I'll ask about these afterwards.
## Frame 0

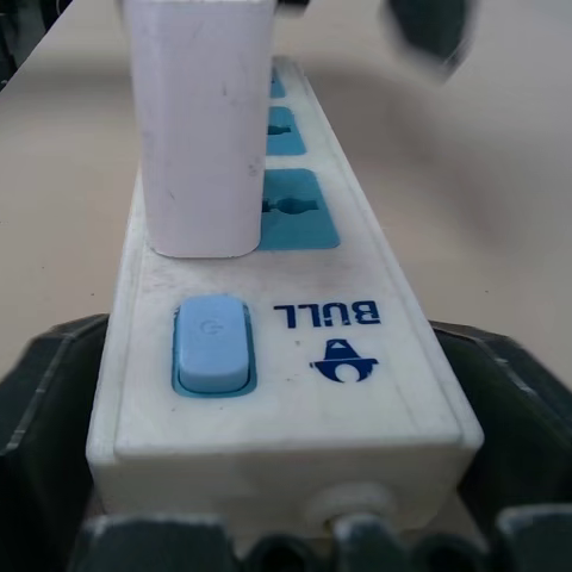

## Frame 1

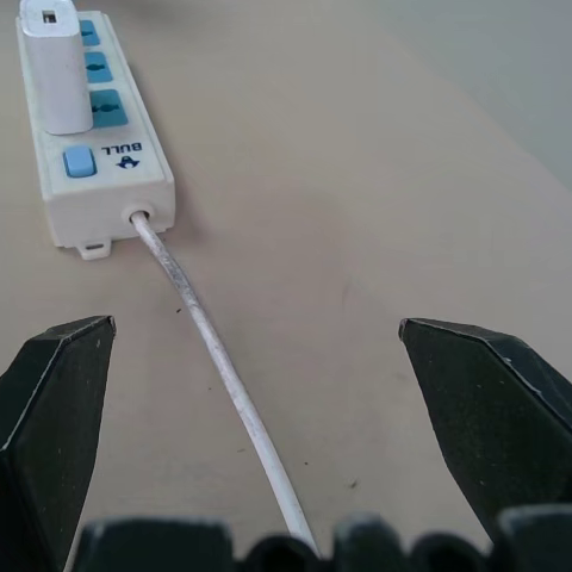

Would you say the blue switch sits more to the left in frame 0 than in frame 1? No
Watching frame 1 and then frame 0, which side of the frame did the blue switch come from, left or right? Left
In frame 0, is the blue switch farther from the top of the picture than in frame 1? Yes
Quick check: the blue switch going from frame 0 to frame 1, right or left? Left
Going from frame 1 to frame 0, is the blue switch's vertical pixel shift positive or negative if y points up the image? Negative
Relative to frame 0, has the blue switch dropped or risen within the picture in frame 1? Risen
